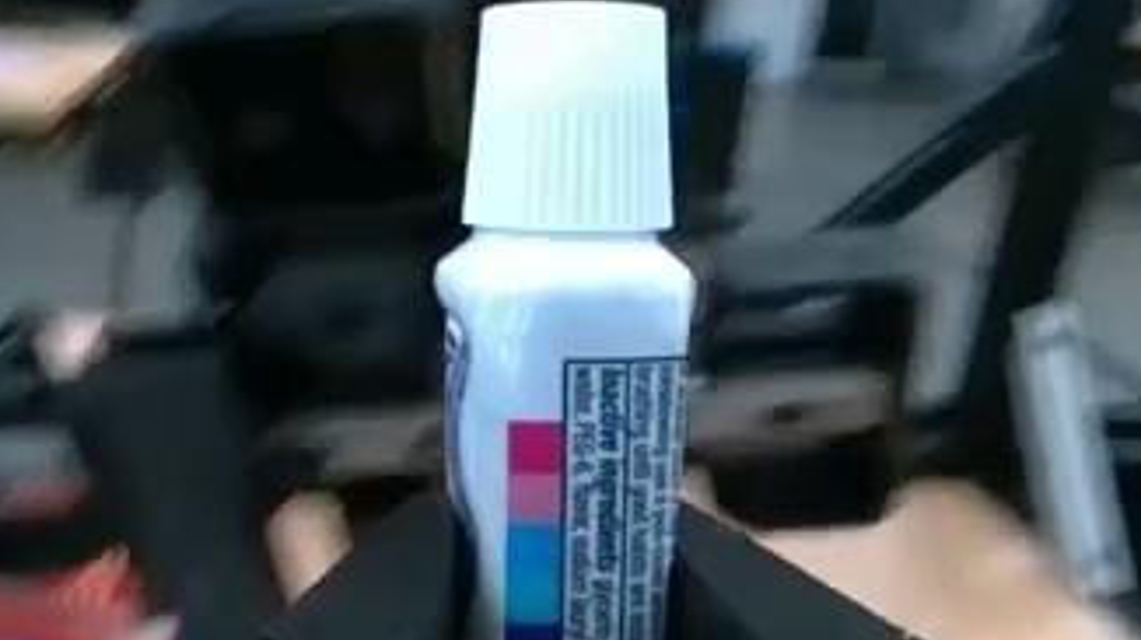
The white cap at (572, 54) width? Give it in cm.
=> That'd be about 1.5 centimeters.
